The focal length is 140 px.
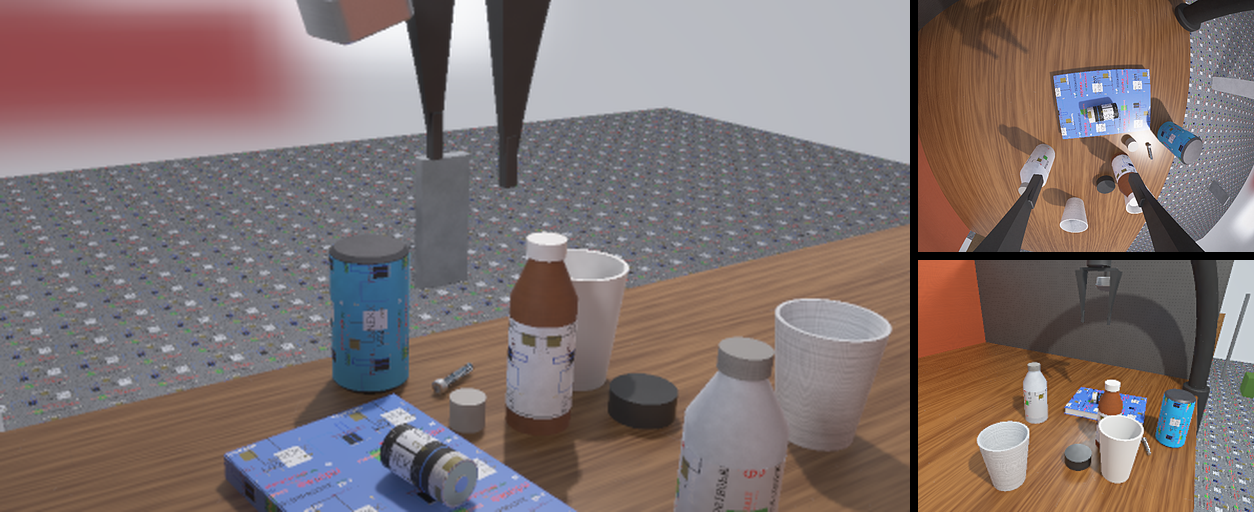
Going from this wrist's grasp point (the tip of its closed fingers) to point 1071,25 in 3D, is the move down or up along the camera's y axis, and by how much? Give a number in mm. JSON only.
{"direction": "up", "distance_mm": 267}

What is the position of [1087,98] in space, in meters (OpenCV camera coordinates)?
(0.003, -0.059, 0.297)

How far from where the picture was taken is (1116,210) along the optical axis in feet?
1.447

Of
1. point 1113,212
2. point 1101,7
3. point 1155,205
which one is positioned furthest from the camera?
point 1113,212

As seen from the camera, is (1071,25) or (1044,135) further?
(1044,135)

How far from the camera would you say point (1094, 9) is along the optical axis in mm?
248

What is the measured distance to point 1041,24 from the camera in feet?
0.845

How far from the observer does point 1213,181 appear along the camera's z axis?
1556mm

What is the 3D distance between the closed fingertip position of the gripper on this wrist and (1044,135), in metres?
0.272

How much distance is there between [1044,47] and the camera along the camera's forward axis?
27.7 cm

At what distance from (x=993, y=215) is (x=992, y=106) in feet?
1.826

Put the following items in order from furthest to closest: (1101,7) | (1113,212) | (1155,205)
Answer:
(1113,212)
(1101,7)
(1155,205)

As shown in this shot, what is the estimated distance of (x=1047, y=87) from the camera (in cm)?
30.7

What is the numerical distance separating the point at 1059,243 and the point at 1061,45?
0.834 metres

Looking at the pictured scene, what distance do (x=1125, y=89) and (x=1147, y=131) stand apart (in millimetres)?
132

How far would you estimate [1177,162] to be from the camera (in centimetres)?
138.7

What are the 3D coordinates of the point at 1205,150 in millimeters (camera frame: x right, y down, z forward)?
(1586, 331, 1359)

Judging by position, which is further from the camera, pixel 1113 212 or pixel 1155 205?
pixel 1113 212

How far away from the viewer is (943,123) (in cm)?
32.7

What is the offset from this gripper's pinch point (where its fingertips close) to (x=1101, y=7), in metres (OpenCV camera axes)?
(0.035, -0.316, 0.152)

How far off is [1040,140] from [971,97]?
9.97 inches

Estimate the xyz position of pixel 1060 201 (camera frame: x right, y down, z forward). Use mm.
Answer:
(-87, 252, 419)

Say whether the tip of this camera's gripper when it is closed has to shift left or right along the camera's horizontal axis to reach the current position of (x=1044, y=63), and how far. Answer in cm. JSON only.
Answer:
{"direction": "left", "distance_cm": 9.6}

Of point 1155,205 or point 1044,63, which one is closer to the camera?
point 1155,205

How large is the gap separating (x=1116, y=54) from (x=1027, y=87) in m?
0.222

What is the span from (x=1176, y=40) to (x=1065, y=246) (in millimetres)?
982

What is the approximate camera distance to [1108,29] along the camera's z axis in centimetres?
26.6
